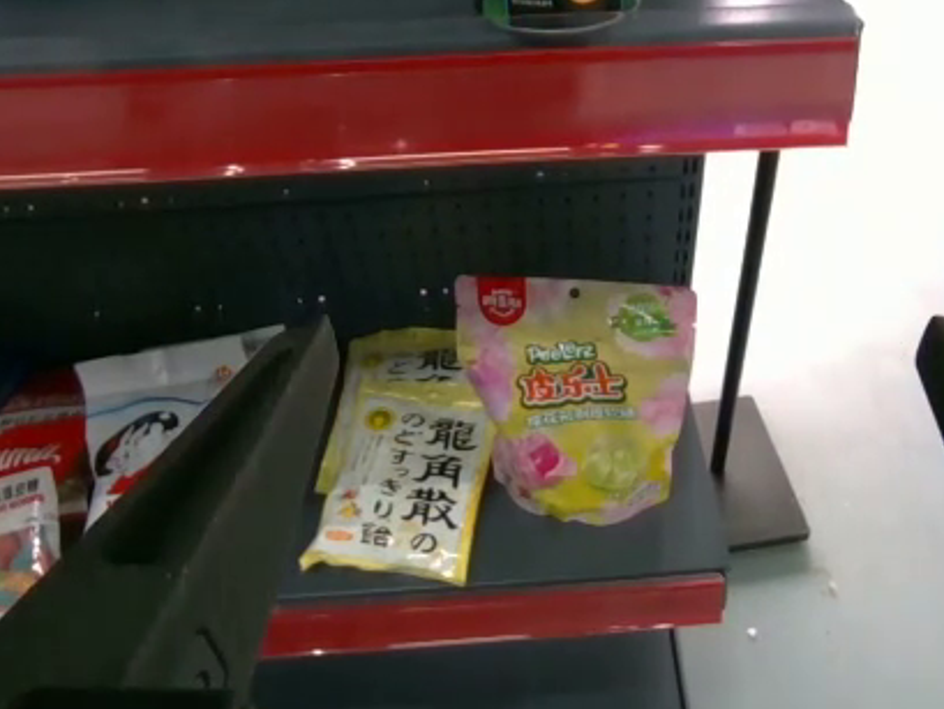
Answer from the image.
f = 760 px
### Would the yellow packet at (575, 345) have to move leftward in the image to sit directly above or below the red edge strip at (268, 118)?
Yes.

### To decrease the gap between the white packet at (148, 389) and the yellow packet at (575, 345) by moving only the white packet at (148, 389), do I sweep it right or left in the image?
Right.

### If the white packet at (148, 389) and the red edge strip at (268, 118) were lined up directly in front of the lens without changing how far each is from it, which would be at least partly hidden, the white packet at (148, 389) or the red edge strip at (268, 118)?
The white packet.

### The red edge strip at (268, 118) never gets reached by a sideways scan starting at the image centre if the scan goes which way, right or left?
Right.

